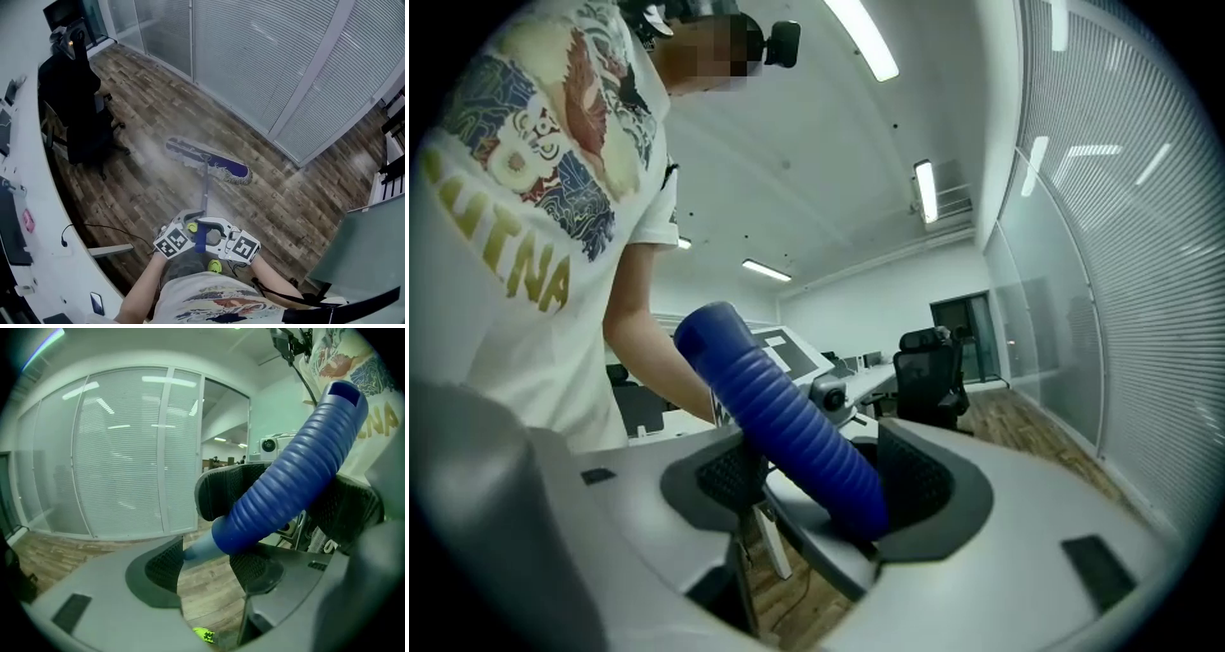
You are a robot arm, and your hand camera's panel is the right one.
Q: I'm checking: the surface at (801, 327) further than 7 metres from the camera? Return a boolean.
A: False
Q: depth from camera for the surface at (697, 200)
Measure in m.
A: 2.44 metres
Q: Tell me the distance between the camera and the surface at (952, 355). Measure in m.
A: 1.29 metres
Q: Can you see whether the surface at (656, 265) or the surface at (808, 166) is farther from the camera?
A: The surface at (656, 265)
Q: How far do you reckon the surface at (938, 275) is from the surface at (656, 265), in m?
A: 5.80 metres
